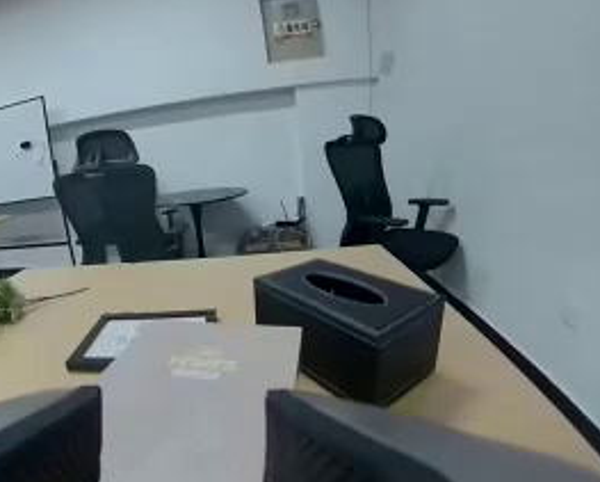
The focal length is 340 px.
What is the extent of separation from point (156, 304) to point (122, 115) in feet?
8.338

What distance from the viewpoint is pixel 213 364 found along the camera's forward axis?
29.4 cm

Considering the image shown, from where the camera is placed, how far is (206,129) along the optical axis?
2.652 meters

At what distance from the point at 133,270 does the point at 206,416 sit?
65.3 cm

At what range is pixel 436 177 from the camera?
7.220 feet

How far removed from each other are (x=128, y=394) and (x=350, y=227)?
175.2 cm

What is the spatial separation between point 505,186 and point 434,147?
0.679 meters

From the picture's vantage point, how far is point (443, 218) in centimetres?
217.1

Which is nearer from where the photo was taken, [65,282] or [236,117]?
[65,282]

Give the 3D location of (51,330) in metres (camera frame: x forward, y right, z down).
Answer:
(0.480, -0.416, 0.164)

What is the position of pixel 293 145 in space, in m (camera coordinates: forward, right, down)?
(2.775, -0.036, -0.771)

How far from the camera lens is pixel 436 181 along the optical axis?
2.207 m

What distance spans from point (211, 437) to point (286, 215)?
2.598 meters

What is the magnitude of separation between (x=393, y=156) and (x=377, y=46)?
2.822 feet

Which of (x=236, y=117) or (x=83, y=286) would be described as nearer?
(x=83, y=286)

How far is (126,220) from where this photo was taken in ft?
4.726

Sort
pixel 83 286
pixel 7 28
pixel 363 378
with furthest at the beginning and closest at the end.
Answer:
1. pixel 7 28
2. pixel 83 286
3. pixel 363 378

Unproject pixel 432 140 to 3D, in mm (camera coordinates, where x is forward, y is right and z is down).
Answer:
(2175, 847, -609)

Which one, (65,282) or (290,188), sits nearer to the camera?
(65,282)

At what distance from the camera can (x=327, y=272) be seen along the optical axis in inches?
18.62

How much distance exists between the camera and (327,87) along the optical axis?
2.645 m

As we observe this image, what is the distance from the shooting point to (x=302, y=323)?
0.399 meters

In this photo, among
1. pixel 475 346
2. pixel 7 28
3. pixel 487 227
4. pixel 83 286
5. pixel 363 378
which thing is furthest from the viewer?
pixel 7 28
